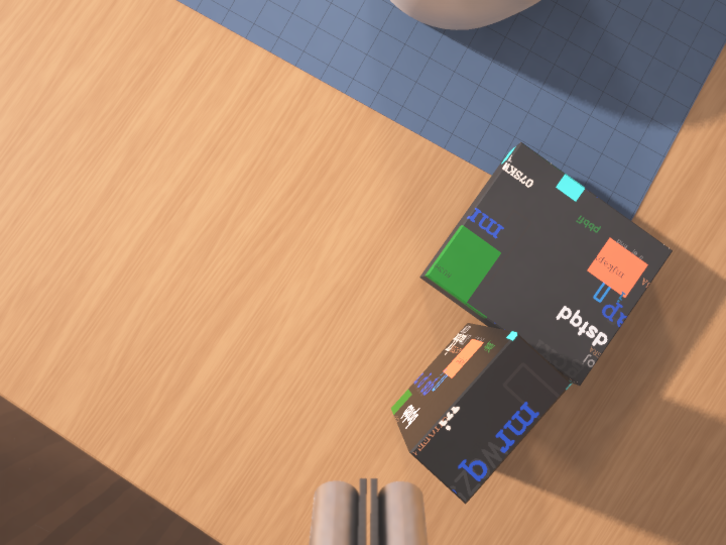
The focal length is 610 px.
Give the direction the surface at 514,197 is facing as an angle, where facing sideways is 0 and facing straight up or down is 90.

90 degrees

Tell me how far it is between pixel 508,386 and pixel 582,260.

0.103 metres

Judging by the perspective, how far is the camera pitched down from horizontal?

87 degrees

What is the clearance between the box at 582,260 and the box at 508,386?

0.005 metres

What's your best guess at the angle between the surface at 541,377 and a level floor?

0 degrees

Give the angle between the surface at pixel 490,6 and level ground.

81 degrees

